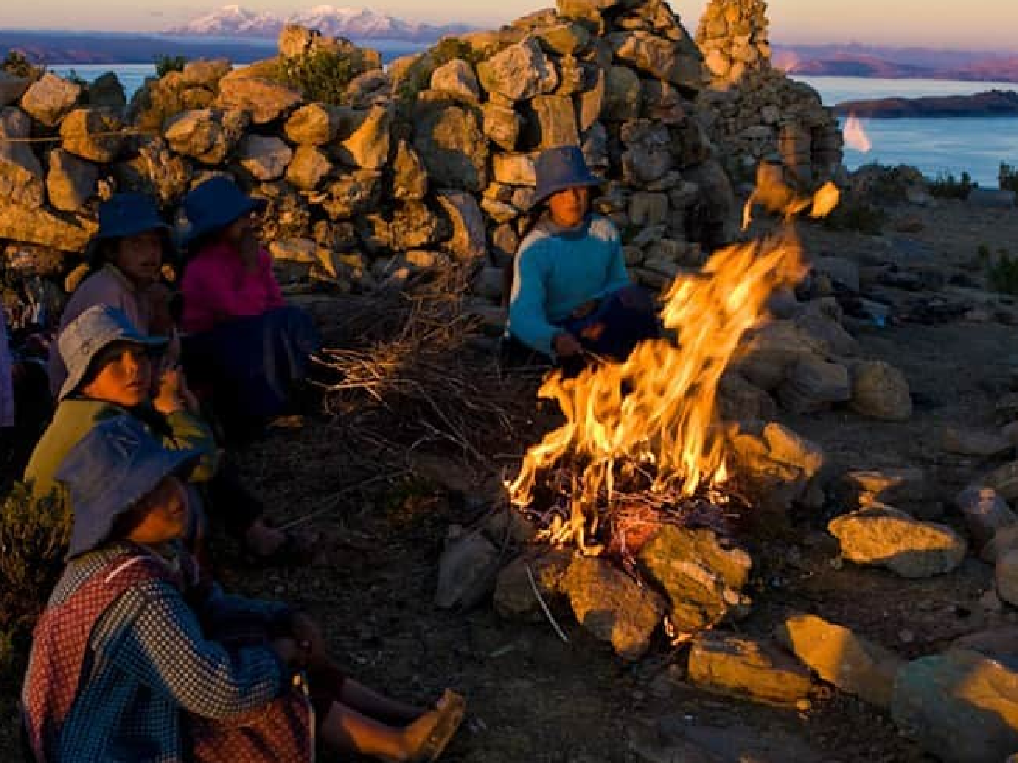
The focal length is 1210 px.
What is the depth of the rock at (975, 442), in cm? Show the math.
Opposite edges: (940, 440), (1011, 446)
True size ≈ 36.7 cm
Size in pixels = sqrt((1011 - 940)^2 + (446 - 440)^2) = 71 px
Distance = focal length * true size / size in pixels = 1210 * 36.7 / 71 = 625.5 cm
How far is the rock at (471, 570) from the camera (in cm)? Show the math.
Opposite edges: (465, 530), (464, 610)
True size ≈ 31.5 cm
Size in pixels = sqrt((465 - 464)^2 + (610 - 530)^2) = 80 px
Distance = focal length * true size / size in pixels = 1210 * 31.5 / 80 = 476.4 cm
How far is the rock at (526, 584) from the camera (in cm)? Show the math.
Opposite edges: (492, 601), (569, 602)
True size ≈ 30.2 cm
Size in pixels = sqrt((569 - 492)^2 + (602 - 601)^2) = 77 px
Distance = focal length * true size / size in pixels = 1210 * 30.2 / 77 = 474.6 cm
